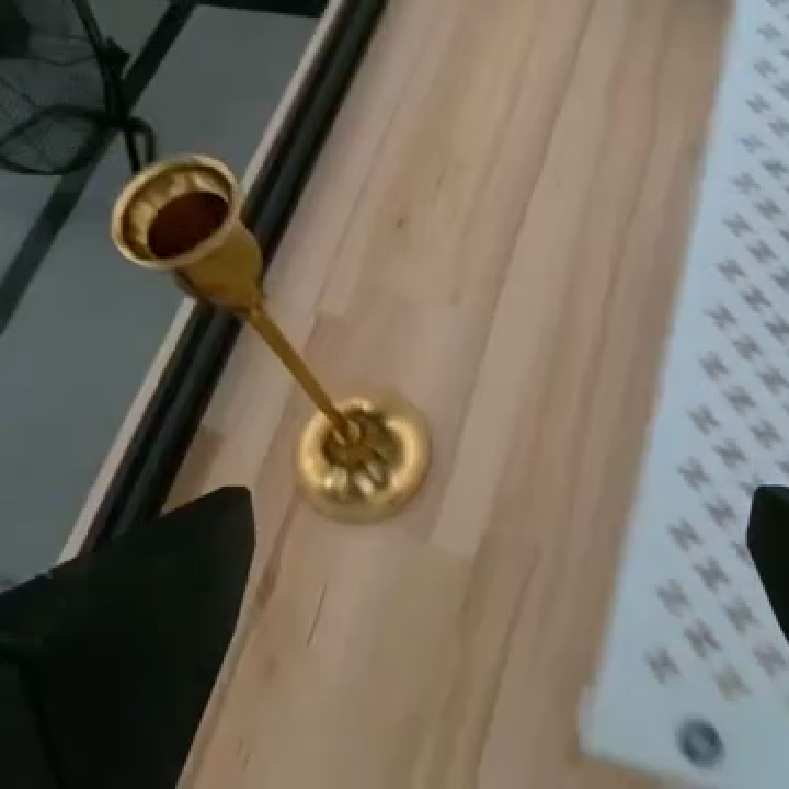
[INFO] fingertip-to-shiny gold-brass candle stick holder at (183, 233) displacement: left: 7.8 cm, then up: 3.4 cm, then forward: 9.0 cm
